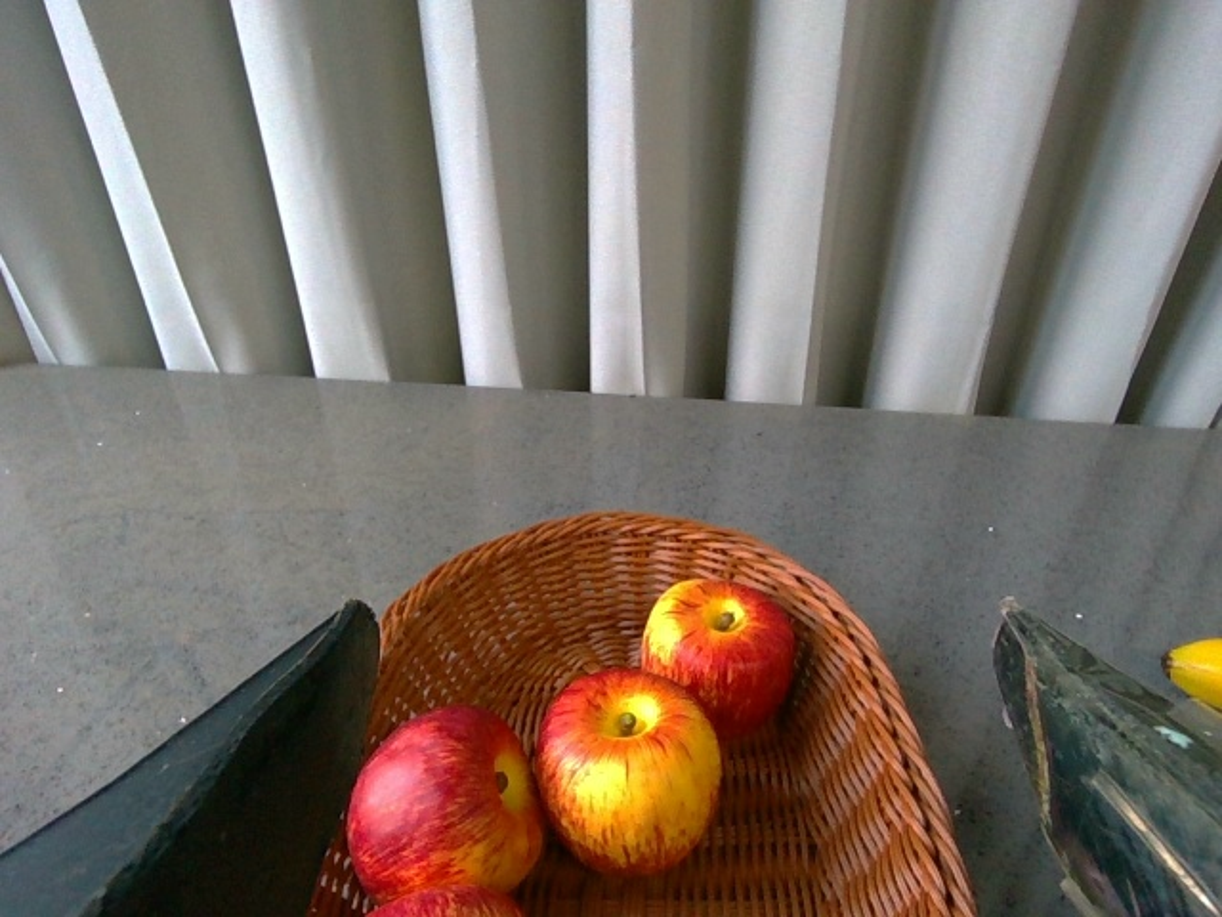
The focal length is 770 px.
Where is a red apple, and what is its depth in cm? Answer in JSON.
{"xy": [718, 639], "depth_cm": 33.5}
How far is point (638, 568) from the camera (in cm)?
42.3
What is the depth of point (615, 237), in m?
0.620
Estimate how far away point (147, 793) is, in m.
0.065
